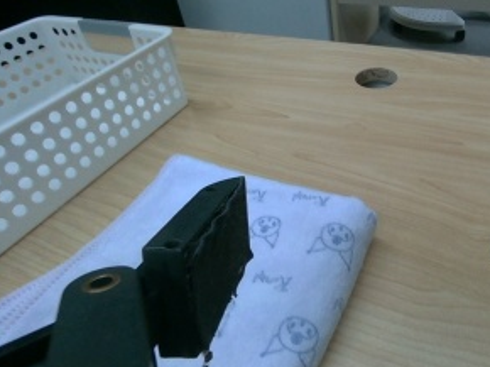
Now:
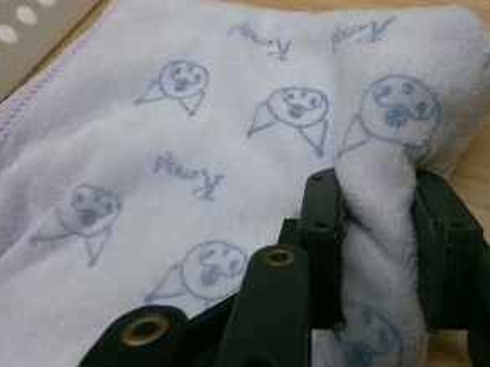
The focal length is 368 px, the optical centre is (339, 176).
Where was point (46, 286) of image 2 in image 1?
hidden
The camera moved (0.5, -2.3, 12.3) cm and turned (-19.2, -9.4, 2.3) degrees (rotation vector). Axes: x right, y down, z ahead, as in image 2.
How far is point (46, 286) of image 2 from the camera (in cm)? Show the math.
In image 1: hidden, so can't triangulate
Depth by eye ≈ 10.5 cm
